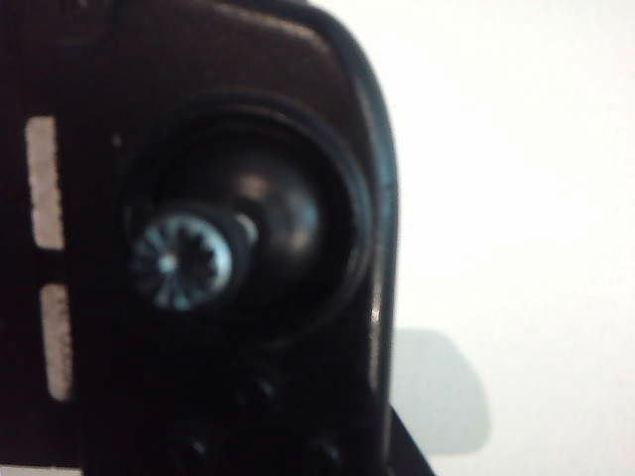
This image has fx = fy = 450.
From the viewpoint of this photo, the surface at 384,147 is 5.9 cm away.
Of the surface at 458,235 and the surface at 269,367, the camera is closer to the surface at 269,367.
The camera is separated from the surface at 197,21 by 5.6 cm.
Straight-line distance, the surface at 260,102 to the surface at 197,21: 1.2 cm.
In this image, the depth of the surface at 255,352 is roughly 6.1 cm.
Straight-line distance, the surface at 328,448 to the surface at 269,367: 1.5 cm.
The surface at 260,102 sits 5.7 cm from the camera.
The camera sees the surface at 328,448 at a depth of 6.4 cm.
